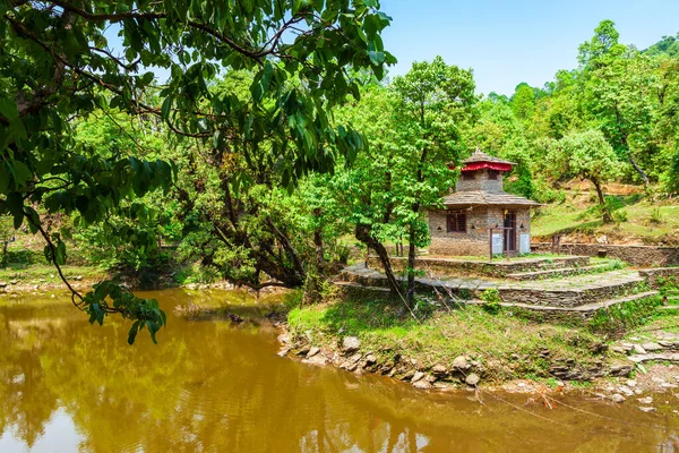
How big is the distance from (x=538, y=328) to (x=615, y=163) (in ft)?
51.0

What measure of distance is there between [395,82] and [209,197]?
28.0 feet

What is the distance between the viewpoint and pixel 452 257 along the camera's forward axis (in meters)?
19.5

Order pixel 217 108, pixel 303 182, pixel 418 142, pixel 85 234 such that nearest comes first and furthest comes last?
pixel 217 108, pixel 418 142, pixel 303 182, pixel 85 234

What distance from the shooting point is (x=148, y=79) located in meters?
3.41

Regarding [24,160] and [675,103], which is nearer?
[24,160]

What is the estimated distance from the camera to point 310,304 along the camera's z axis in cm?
1730

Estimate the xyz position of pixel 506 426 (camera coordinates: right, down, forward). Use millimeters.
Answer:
(3554, 4253, 9320)

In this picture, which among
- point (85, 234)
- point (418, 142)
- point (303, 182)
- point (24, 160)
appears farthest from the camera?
point (85, 234)

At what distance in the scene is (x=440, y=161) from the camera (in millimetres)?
13516

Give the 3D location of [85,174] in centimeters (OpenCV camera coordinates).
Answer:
(-146, -30, 252)

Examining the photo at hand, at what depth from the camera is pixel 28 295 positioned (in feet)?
82.2

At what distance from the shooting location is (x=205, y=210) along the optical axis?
17703 mm

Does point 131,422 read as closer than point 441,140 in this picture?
Yes

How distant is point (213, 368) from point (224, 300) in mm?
9927

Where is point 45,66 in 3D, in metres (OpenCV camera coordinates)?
(-1.96, -1.07, 2.92)

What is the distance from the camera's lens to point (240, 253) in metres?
17.5

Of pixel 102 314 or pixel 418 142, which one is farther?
pixel 418 142

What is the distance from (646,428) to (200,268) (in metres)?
15.3

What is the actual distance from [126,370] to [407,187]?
33.6ft

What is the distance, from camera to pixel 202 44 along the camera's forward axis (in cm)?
304

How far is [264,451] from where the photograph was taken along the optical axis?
29.0ft

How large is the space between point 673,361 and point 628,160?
22194 millimetres
